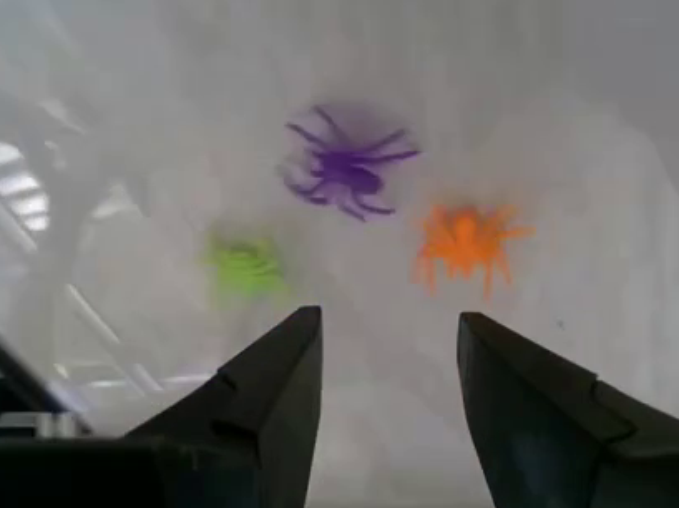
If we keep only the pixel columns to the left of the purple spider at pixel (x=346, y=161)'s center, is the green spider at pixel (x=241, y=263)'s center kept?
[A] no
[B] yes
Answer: B
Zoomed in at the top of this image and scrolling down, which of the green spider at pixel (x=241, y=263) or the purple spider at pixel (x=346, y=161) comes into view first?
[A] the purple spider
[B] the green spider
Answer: A
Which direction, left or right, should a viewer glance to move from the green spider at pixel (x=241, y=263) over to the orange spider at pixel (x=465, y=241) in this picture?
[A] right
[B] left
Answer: A
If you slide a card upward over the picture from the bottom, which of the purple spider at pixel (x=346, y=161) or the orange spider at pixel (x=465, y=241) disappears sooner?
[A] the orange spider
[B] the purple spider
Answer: A
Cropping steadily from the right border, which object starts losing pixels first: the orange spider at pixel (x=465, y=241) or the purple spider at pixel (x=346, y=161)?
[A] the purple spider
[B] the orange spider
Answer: B
